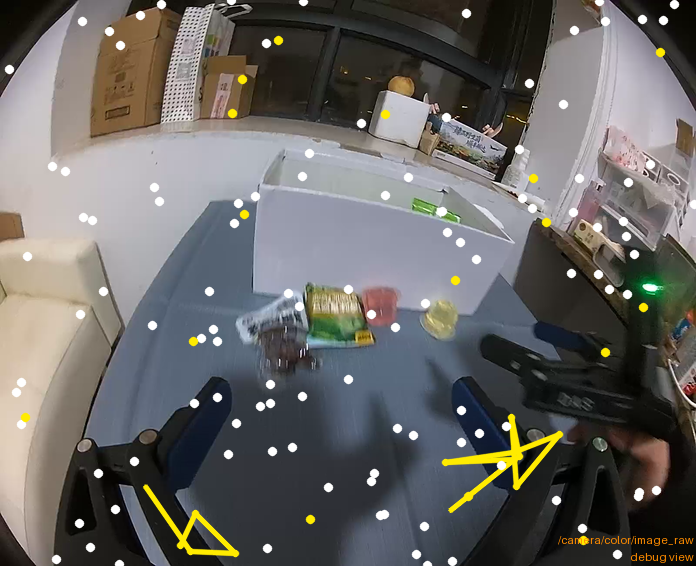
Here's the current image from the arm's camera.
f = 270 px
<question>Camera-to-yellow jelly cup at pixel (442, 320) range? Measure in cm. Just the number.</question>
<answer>28.7</answer>
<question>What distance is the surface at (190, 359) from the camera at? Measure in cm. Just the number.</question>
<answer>19.8</answer>
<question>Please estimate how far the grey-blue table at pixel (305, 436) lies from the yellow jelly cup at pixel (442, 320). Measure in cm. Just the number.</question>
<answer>19.3</answer>
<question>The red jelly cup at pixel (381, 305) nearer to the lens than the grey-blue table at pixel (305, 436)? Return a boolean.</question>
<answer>False</answer>
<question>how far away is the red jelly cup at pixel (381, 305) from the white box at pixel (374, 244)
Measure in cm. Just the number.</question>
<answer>6.5</answer>
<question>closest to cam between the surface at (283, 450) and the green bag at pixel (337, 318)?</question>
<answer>surface at (283, 450)</answer>
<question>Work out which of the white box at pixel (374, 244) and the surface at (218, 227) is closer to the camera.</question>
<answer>white box at pixel (374, 244)</answer>
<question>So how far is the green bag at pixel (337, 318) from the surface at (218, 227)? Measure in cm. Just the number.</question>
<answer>25.8</answer>
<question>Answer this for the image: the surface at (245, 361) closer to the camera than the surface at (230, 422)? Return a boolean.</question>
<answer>False</answer>
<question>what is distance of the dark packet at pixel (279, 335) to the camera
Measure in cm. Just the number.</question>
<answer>22.6</answer>
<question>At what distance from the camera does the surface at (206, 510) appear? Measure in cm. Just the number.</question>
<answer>11.5</answer>
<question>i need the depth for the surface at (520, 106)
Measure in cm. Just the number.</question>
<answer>69.9</answer>
